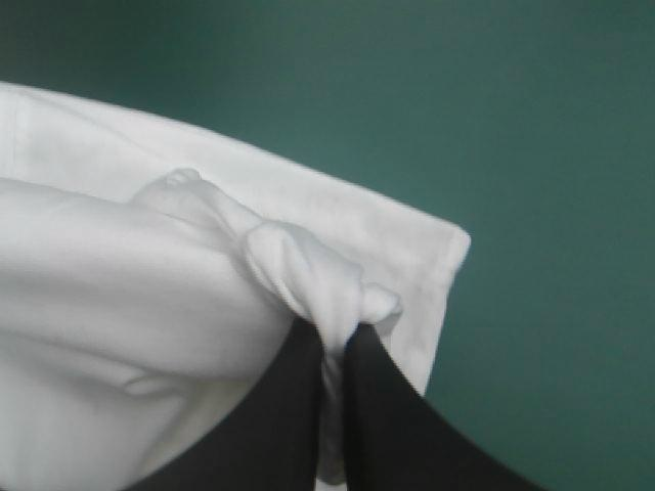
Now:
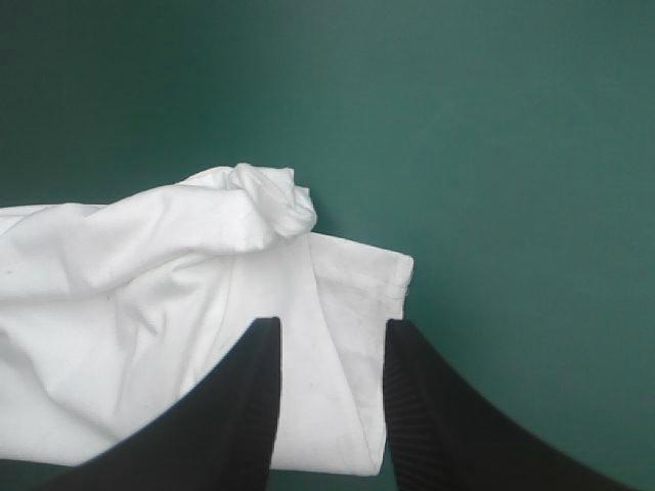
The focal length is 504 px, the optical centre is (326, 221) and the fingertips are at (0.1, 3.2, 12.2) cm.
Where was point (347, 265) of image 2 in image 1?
[383, 233]
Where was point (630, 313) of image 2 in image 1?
out of view
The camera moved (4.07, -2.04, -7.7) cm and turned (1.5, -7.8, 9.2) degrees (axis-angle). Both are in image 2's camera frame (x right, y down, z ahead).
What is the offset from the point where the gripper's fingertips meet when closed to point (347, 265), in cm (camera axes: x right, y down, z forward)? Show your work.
Match in image 1: (383, 233)
Lens distortion: small
Without the rotation = (383, 233) rotated by (-1.5, 7.8, -9.2) degrees = (456, 232)
Disparity in x = 456 - 347 = 109 px
Pixels from centre = 456 - 326 = 130 px
Depth = (focal length · move right - pixels from centre · move ahead) / disparity = (504 · 4.07 - 130 · (-7.7)) / 109 = (2051.28 - (-1001)) / 109 = 3052.28 / 109 = 28.0 cm
Right of the camera = (x - centre x) · depth / focal length = (347 - 326) · 28.0 / 504 = 1.2 cm
Down from the camera = (y - centre y) · depth / focal length = (265 - 221) · 28.0 / 504 = 2.4 cm
Offset = (right, down, depth) - fingertips = (1.2, 2.4, 28.0) - (0.1, 3.2, 12.2) = (1.1, -0.8, 15.8) cm
Would the fingertips close on that exact spot? no
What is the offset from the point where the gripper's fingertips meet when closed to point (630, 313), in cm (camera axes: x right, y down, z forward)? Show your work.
Match in image 1: out of view, so can't triangulate
Estimated depth ≈ 25.8 cm
Right of the camera ≈ 15.4 cm
Down from the camera ≈ 4.6 cm
Offset = (right, down, depth) - fingertips = (15.4, 4.6, 25.8) - (0.1, 3.2, 12.2) = (15.3, 1.4, 13.6) cm
Would the fingertips close on that exact spot? no
